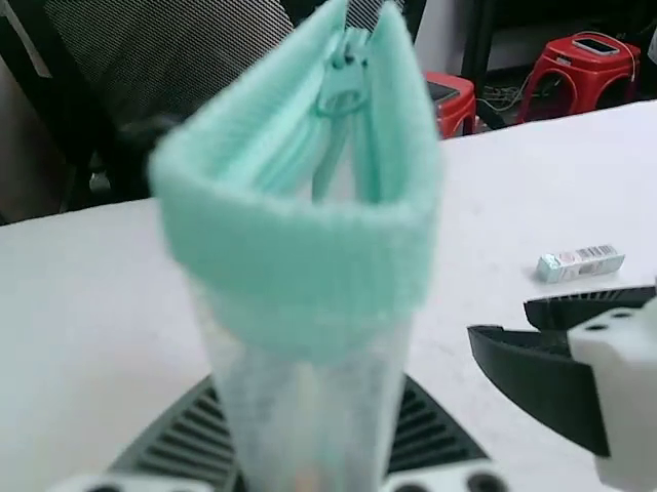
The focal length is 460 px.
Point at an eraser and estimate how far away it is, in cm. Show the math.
Location: (580, 261)
Edge pixels: (577, 249), (581, 277)
Apparent span = sqrt((581 - 577)^2 + (277 - 249)^2) = 28 px
Physical span: about 2.0 cm
Depth = focal length * physical span / apparent span = 460 * 2.0 / 28 = 32.9 cm
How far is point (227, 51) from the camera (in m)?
0.51
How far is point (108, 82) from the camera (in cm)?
52.8
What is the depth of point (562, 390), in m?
0.12
